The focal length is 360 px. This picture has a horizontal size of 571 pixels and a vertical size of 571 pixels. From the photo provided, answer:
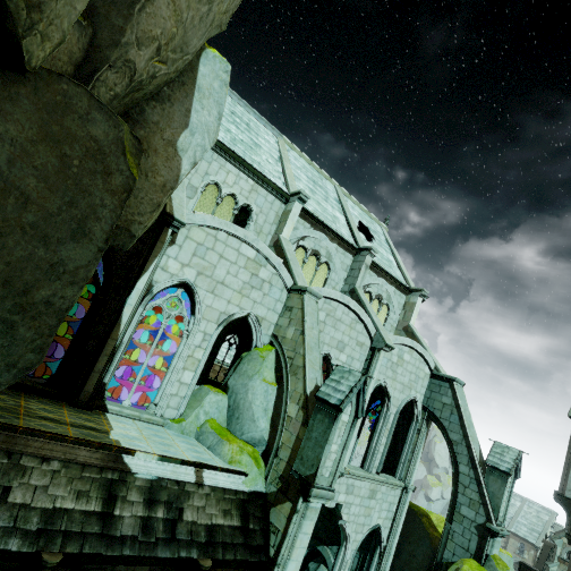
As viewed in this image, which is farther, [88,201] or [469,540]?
[469,540]

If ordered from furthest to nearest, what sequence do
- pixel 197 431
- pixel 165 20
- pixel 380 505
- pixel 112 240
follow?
pixel 380 505 > pixel 197 431 > pixel 112 240 > pixel 165 20

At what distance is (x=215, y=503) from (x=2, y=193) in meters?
9.40

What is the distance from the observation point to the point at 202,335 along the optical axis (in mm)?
12901

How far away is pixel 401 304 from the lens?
25116mm

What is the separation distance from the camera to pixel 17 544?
263 inches

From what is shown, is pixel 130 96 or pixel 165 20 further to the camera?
pixel 130 96

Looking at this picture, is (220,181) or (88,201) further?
(220,181)

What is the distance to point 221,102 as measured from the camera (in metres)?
8.77

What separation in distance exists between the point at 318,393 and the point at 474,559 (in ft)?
41.2

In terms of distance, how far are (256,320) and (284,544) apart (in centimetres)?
722

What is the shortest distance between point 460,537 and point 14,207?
69.9ft

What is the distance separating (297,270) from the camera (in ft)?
51.9

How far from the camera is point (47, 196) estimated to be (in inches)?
172

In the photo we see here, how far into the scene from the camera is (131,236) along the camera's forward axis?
755 centimetres

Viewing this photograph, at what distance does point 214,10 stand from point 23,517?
10.9m

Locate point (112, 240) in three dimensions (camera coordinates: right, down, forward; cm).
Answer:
(-355, -92, 730)

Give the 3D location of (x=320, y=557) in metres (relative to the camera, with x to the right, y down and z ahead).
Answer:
(2.08, 16.52, 22.12)

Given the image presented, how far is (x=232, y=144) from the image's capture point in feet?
57.9

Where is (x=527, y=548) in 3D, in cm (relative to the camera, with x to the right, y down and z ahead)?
(4071, 4442, 6298)

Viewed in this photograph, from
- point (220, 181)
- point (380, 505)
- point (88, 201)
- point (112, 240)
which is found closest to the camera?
point (88, 201)

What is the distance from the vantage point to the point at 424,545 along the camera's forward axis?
62.6ft

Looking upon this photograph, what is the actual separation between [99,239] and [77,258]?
1.40 ft
